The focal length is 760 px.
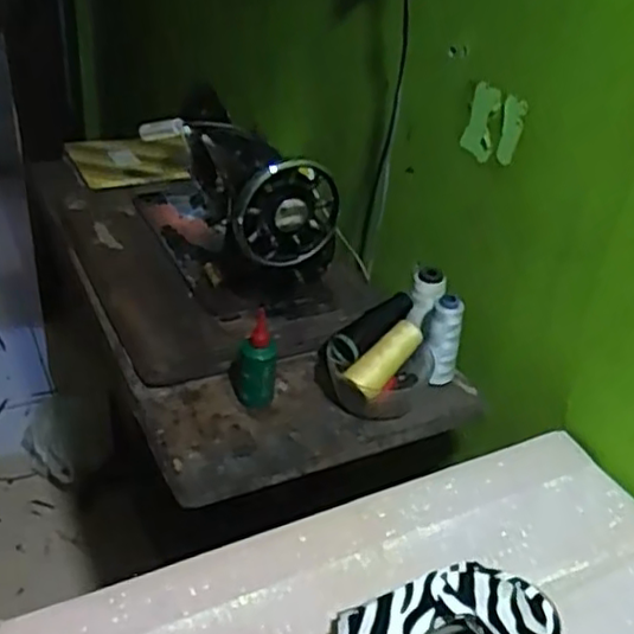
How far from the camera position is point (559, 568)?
0.720 meters

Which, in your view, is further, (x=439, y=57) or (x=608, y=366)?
(x=439, y=57)

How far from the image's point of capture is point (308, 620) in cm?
64.9

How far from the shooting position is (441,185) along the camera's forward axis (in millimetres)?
1031

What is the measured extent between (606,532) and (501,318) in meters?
0.313

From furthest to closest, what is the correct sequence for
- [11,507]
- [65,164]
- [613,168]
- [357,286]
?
[11,507], [65,164], [357,286], [613,168]

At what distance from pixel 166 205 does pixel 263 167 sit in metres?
0.429

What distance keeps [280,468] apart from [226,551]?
0.423 feet

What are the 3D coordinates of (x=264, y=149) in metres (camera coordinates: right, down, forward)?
(-0.066, -0.210, 0.957)

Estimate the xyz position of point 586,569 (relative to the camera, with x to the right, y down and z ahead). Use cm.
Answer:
(24.9, 23.4, 71.9)

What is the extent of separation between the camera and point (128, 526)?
1635mm

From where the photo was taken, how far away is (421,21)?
911 millimetres

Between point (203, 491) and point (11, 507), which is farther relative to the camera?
point (11, 507)

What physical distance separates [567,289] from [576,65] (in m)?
0.245

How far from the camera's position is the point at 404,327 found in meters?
0.887

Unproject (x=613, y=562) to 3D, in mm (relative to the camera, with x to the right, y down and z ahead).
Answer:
(277, 230, 726)

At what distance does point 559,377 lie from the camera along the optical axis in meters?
0.890

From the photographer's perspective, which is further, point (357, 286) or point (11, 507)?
point (11, 507)

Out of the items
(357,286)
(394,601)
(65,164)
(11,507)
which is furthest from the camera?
(11,507)

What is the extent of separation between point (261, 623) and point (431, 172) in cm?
63.1

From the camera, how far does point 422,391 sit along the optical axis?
0.895 metres

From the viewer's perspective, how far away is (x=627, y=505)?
2.565ft

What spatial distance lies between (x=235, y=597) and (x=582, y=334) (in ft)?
1.519
